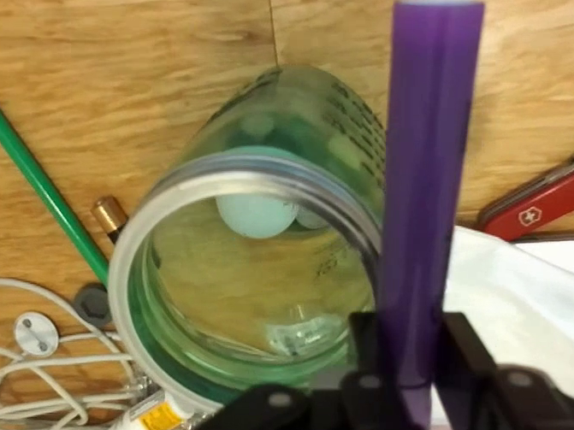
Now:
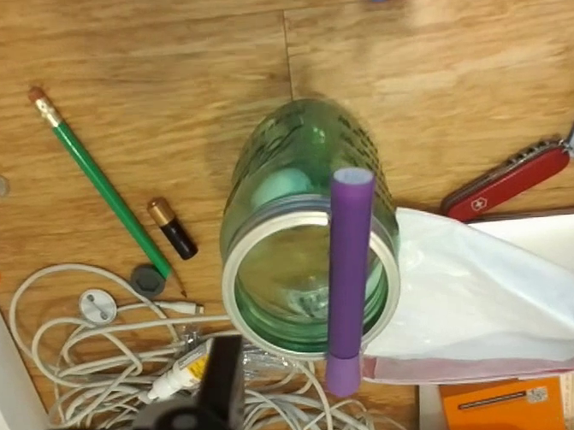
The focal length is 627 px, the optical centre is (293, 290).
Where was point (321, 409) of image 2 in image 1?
out of view
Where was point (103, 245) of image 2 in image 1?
[42, 257]
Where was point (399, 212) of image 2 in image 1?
hidden
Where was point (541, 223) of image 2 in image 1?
out of view
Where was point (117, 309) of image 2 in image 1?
[60, 339]
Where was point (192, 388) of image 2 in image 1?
out of view
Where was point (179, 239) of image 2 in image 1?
hidden
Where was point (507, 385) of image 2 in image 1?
out of view
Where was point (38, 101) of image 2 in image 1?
out of view
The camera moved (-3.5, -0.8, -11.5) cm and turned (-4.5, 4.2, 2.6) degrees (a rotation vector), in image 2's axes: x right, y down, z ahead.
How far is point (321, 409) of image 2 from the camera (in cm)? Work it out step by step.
In image 1: out of view, so can't triangulate
Depth by eye ≈ 53.3 cm
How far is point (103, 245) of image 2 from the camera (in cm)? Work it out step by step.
In image 1: (42, 257)
Lens distortion: small
Corrected for the turn = (42, 257) rotated by (4.5, -4.2, -2.6) degrees = (-17, 218)
Parallax in x = -17 - 103 = -120 px
Pixels from centre = -17 - 293 = -310 px
Depth = (focal length × move right - pixels from centre × move ahead) / parallax = (627 × (-3.5) - (-310) × (-11.5)) / (-120) = (-2194.5 - 3565) / (-120) = -5759.5 / (-120) = 48.0 cm
